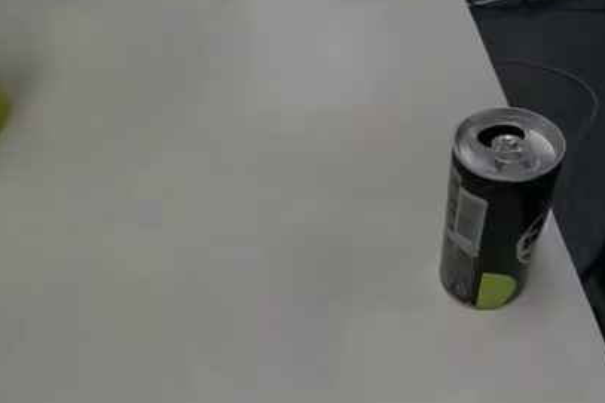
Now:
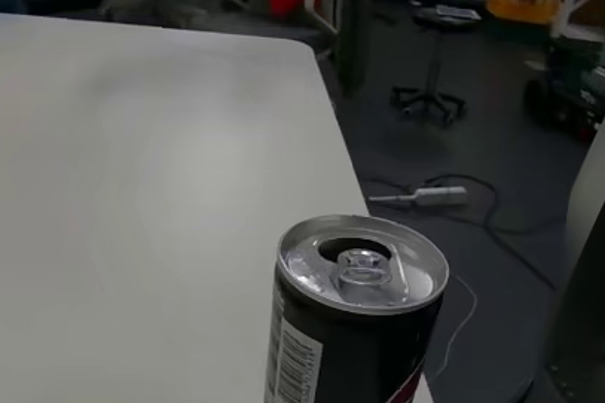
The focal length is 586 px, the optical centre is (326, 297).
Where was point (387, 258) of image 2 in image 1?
[522, 138]
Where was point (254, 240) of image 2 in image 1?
[401, 106]
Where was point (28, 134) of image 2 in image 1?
[196, 36]
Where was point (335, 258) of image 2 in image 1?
[489, 143]
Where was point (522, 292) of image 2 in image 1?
out of view
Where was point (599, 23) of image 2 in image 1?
out of view
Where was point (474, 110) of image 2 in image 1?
out of view
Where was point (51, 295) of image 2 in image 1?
[268, 175]
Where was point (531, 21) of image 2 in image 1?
out of view
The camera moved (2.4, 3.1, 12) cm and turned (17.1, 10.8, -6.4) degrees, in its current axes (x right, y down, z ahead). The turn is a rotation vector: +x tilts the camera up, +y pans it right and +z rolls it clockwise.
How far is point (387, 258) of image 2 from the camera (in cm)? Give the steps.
Match in image 1: (522, 138)
Lens distortion: small
Without the rotation = (522, 138) rotated by (-17.1, -10.8, 6.4) degrees = (407, 335)
Parallax in y = 335 − 258 = 77 px
Pixels from centre = 335 − 297 = 38 px
Depth = (focal length × move down − pixels from centre × move ahead) ÷ parallax = (586 × 3.1 − 38 × 12) ÷ 77 = (1816.6 − 456) ÷ 77 = 1360.6 ÷ 77 = 17.7 cm
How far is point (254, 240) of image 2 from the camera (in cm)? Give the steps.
Match in image 1: (401, 106)
Lens distortion: small
Without the rotation = (401, 106) rotated by (-17.1, -10.8, 6.4) degrees = (299, 291)
Parallax in y = 291 − 240 = 51 px
Pixels from centre = 291 − 297 = -6 px
Depth = (focal length × move down − pixels from centre × move ahead) ÷ parallax = (586 × 3.1 − (-6) × 12) ÷ 51 = (1816.6 − (-72)) ÷ 51 = 1888.6 ÷ 51 = 37.0 cm
